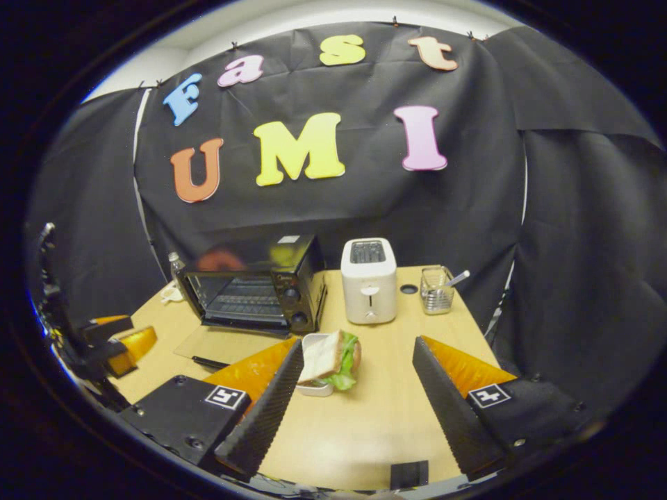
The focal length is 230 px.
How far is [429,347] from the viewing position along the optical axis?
113mm

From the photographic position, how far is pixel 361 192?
791mm

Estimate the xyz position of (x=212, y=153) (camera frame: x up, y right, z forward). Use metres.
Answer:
(0.490, -0.549, 0.805)

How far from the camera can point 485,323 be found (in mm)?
897

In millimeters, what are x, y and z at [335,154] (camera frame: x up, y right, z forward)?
(409, 1, 772)

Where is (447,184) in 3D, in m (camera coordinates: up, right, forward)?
(0.282, 0.417, 0.718)

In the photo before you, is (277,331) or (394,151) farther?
(394,151)

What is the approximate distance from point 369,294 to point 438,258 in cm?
50.5

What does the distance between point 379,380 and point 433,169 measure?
0.770 meters

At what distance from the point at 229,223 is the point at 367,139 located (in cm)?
69.5

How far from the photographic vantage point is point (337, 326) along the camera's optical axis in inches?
20.11

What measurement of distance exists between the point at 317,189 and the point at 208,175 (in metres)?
0.527

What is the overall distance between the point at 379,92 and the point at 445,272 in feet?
2.602

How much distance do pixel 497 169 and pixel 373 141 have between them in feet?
1.676

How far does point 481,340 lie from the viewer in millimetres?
368

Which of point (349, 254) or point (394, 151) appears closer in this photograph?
point (349, 254)

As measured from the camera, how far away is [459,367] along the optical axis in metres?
0.086

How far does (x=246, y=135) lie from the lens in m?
0.775

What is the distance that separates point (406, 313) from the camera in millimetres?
516

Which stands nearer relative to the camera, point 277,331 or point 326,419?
point 326,419

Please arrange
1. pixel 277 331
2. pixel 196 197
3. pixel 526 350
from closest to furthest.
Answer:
pixel 277 331 → pixel 526 350 → pixel 196 197

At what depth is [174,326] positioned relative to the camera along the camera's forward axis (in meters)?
0.551

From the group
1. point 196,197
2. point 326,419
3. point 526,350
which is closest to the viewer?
point 326,419
